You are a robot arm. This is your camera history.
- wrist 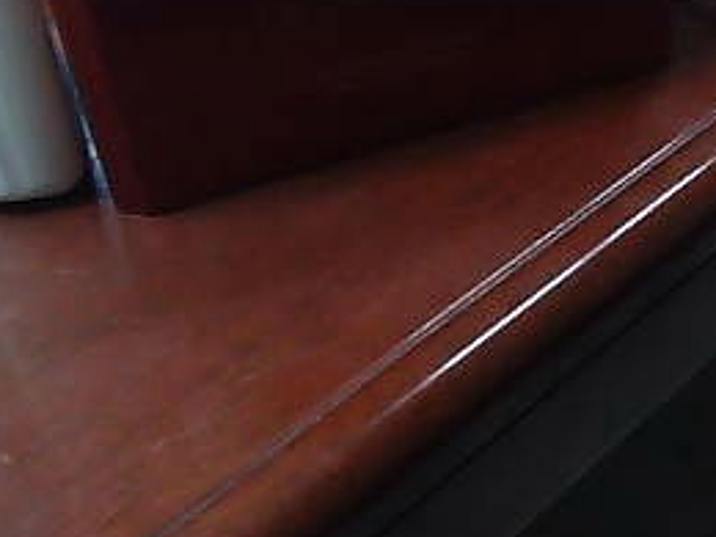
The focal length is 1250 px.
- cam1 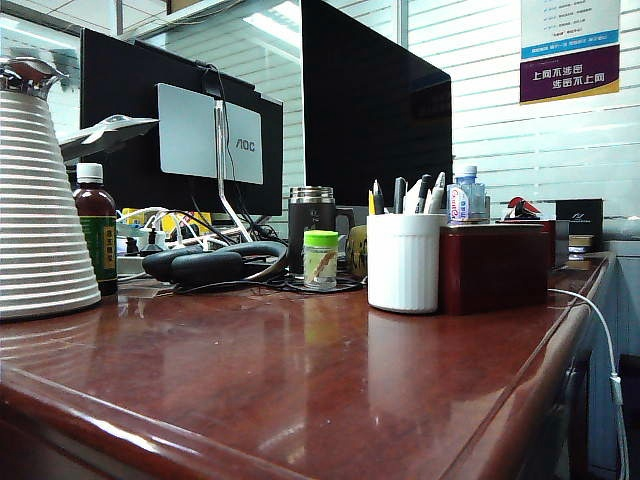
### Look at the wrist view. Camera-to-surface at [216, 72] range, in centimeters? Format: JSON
{"result_cm": 29.7}

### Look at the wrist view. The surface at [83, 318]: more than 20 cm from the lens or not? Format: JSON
{"result": true}

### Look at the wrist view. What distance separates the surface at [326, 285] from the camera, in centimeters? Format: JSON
{"result_cm": 28.8}

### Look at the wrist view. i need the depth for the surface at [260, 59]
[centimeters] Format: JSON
{"result_cm": 29.8}

